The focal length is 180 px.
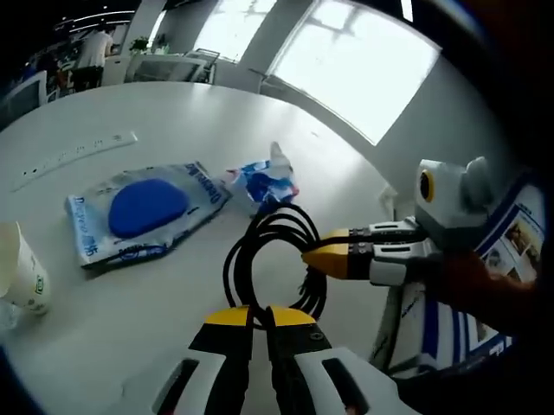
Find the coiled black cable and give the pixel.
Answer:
(273,259)

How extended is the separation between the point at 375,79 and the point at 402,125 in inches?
22.57

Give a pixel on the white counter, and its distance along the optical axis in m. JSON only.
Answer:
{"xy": [130, 285], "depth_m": 0.140}

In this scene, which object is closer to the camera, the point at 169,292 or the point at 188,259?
the point at 169,292

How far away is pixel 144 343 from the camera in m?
0.11

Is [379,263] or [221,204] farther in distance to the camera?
[221,204]

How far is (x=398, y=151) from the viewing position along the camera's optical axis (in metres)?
1.40

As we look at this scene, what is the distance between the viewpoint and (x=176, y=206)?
0.683 feet

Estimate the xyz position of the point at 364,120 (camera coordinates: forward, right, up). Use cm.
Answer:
(156.1, 101.5, 104.6)

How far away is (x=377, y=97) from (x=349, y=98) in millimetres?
331

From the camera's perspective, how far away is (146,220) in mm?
178

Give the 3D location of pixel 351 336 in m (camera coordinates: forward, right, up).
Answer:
(0.202, 0.117, -0.168)

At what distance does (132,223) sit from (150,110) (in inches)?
14.74

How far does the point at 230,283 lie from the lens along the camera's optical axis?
0.19 m

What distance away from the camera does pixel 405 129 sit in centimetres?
125.4

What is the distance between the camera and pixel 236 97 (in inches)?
24.41

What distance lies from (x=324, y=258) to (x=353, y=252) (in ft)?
0.09

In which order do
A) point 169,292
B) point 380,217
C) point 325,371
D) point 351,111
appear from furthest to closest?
point 351,111 > point 380,217 > point 169,292 > point 325,371

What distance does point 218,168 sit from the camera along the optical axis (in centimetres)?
30.2
